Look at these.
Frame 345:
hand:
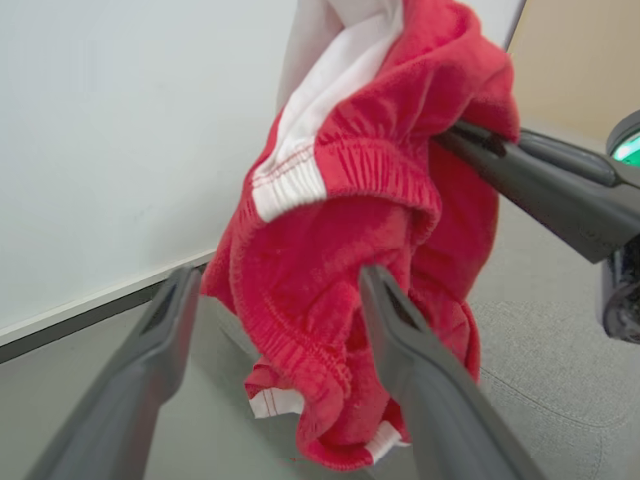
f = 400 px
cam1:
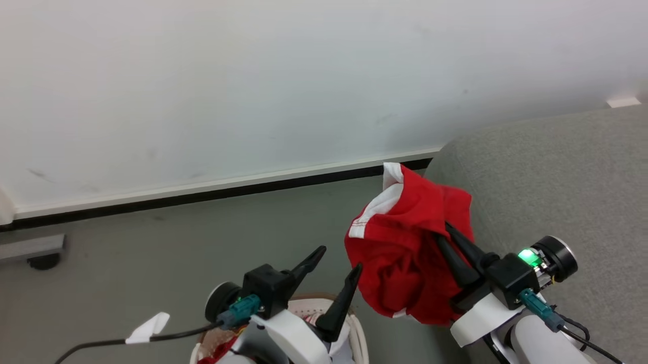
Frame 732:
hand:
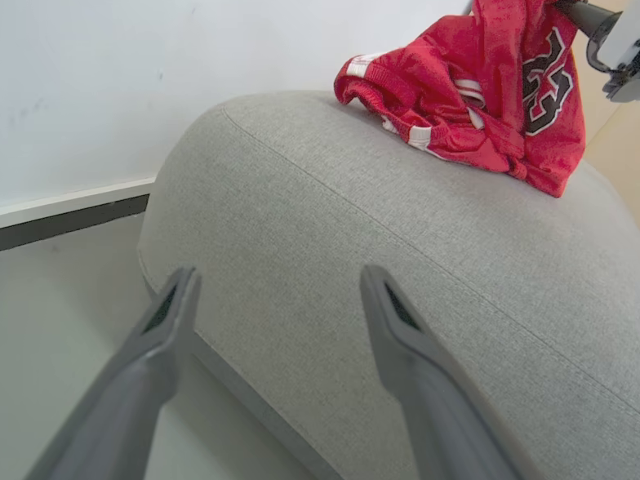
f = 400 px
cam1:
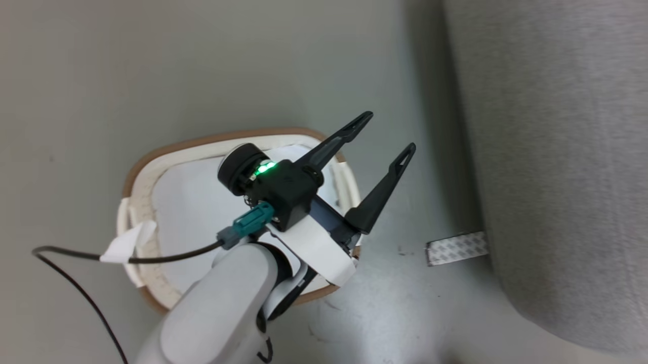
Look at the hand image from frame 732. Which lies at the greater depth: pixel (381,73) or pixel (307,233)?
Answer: Pixel (381,73).
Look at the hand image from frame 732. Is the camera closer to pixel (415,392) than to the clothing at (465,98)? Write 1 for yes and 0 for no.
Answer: 1
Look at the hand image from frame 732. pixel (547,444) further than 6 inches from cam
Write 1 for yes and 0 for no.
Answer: 1
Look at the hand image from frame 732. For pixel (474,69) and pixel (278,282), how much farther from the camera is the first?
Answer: About 2.5 inches.
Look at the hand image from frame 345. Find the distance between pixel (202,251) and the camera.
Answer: About 34.7 inches.
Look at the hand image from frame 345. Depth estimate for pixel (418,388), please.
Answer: About 2.9 inches.
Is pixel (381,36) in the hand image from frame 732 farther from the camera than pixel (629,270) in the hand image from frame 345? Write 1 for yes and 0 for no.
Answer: 1
